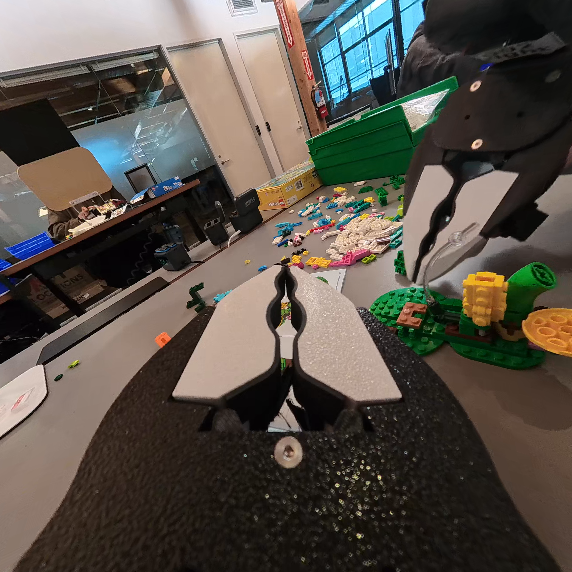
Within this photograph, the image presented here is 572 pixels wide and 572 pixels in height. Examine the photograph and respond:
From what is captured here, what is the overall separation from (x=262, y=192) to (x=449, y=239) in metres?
0.609

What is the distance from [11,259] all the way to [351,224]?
11.030 feet

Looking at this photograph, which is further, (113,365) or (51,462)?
(113,365)

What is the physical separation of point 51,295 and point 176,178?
267.4 centimetres

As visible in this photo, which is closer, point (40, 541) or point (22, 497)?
point (40, 541)

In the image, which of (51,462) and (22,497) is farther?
(51,462)

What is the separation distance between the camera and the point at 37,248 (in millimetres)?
1540

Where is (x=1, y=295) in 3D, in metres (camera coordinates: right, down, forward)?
(-1.444, 0.046, 1.219)

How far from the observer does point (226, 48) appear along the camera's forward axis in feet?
12.014

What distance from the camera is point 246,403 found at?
0.068 meters

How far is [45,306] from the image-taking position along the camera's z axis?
10.039 feet

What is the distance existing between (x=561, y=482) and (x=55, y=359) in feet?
1.967

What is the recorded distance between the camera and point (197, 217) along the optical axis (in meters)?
4.133

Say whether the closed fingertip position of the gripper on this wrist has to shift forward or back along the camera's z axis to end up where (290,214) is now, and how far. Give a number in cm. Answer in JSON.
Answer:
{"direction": "forward", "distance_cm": 46.4}

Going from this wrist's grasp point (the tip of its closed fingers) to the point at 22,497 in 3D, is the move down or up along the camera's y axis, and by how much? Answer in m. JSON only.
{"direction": "down", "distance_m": 0.185}

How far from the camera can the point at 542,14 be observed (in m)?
0.105

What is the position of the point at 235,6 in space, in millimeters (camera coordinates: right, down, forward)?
(-759, -4232, 3628)

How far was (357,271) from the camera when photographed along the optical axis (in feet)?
0.945

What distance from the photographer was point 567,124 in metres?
0.137

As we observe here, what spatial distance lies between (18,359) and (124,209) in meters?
1.490

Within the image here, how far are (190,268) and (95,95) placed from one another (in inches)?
155.41

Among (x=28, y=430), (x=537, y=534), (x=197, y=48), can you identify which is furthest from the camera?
(x=197, y=48)

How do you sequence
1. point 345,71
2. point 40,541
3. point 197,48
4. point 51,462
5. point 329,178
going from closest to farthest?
1. point 40,541
2. point 51,462
3. point 329,178
4. point 197,48
5. point 345,71

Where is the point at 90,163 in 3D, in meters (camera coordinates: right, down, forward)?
(-1.074, -0.675, 1.318)

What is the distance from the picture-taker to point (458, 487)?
45 mm

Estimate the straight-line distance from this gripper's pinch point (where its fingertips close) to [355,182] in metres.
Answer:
0.572

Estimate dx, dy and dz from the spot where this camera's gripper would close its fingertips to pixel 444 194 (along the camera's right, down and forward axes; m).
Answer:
(0.119, -0.060, 0.038)
